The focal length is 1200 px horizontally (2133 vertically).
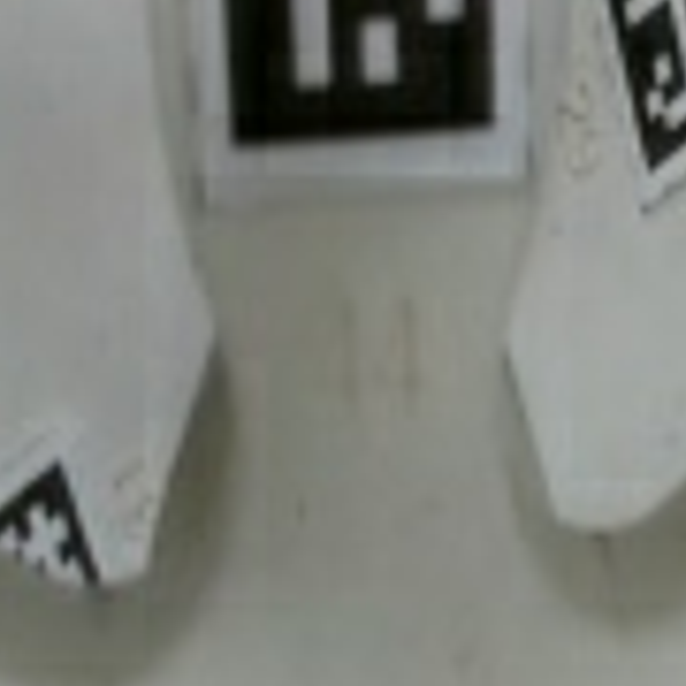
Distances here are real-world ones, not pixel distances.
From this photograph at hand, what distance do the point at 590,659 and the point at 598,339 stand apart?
0.12m

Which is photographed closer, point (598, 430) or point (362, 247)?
point (362, 247)

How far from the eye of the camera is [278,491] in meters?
0.09

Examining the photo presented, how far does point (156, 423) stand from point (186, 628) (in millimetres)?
123

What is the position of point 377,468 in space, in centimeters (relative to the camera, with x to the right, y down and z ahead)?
(0.3, 0.5, 9.3)

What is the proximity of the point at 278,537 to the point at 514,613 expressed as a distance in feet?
0.06

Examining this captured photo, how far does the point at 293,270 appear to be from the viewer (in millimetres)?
90

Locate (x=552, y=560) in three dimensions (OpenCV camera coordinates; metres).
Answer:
(0.017, 0.010, 0.098)

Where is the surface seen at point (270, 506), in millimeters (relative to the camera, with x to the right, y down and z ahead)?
(-5, 7, 94)

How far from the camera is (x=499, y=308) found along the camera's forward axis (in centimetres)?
9.2

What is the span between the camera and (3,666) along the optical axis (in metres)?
0.10

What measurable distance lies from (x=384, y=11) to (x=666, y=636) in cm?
3.8

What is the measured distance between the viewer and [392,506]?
94 millimetres

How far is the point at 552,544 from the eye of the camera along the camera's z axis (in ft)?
0.33

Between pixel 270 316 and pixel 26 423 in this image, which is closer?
pixel 270 316

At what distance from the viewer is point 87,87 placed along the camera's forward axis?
210 millimetres

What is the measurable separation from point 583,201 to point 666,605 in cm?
11.2

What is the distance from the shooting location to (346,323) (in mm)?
91

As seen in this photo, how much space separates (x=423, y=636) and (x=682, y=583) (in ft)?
0.07

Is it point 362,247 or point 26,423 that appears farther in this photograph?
point 26,423

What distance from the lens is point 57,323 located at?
0.21 m
